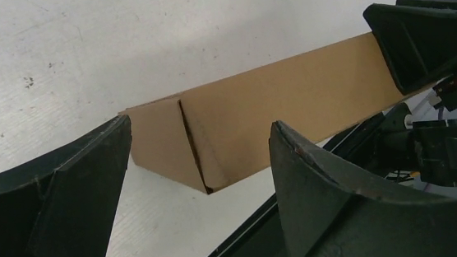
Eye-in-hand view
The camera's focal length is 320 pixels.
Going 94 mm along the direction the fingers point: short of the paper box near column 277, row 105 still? No
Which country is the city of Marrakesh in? Marrakesh is in Morocco.
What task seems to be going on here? Grippers seem to be handling a cardboard box, perhaps to fold it or close its flap.
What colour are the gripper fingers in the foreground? The gripper fingers are black.
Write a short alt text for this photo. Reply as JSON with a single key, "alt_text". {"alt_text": "A brown cardboard box on a pale, scuffed surface, with dark gripper fingers around it."}
